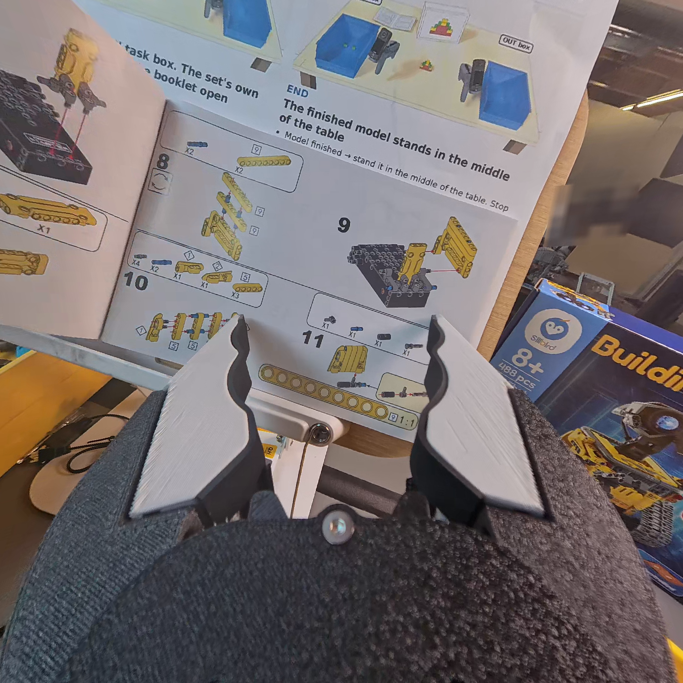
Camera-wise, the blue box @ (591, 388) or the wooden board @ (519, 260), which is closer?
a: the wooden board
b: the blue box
a
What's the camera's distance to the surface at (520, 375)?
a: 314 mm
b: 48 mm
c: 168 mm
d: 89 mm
a
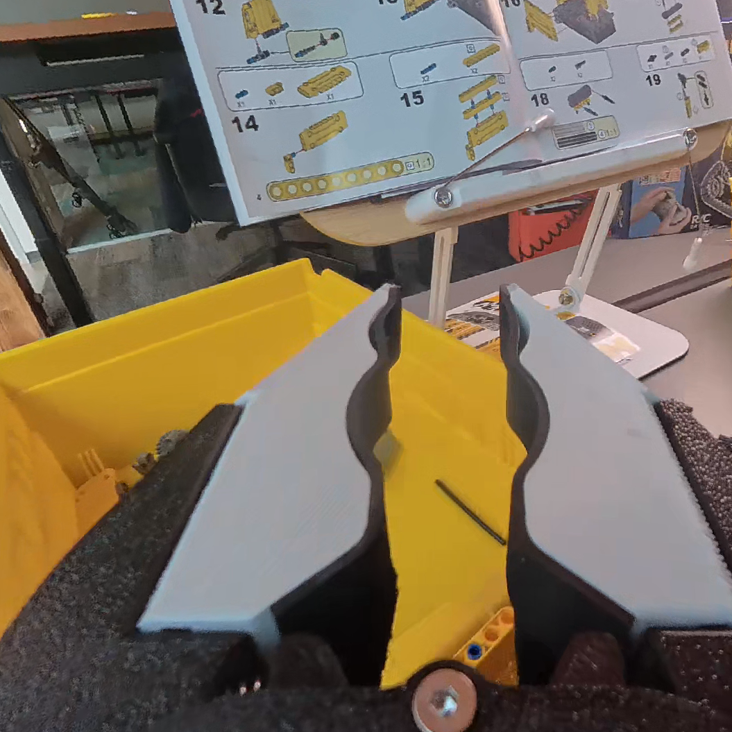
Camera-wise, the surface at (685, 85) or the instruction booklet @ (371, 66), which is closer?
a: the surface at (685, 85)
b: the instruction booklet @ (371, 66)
b
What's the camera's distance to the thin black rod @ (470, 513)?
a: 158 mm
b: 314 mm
b
